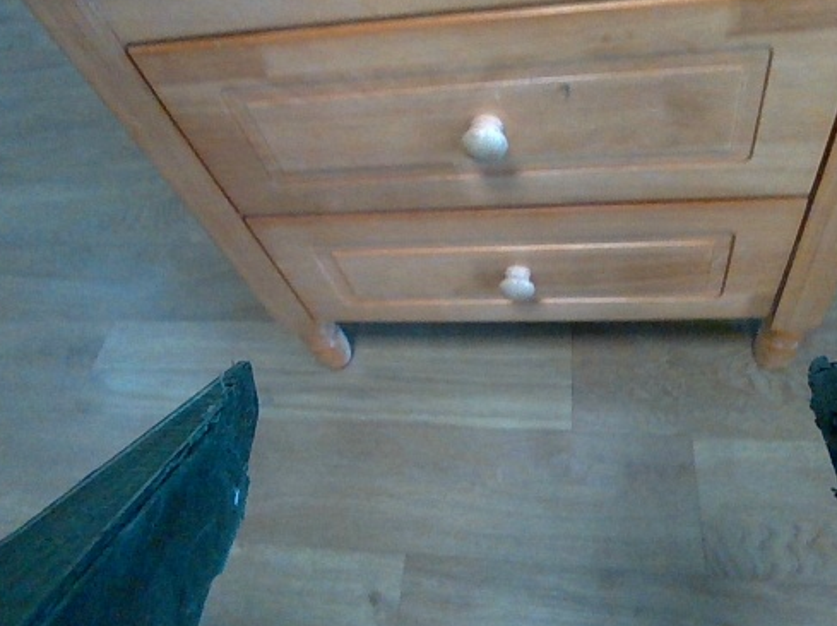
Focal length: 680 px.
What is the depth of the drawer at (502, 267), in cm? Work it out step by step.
Actual size ~ 36.9 cm
Endpoints: (286, 275), (788, 257)
Size in pixels = sqrt((788 - 286)**2 + (275 - 257)**2) = 502 px
Distance = focal length * actual size / size in pixels = 680 * 36.9 / 502 = 50.0 cm
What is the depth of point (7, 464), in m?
0.685
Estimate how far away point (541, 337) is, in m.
0.669
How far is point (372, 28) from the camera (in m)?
0.334
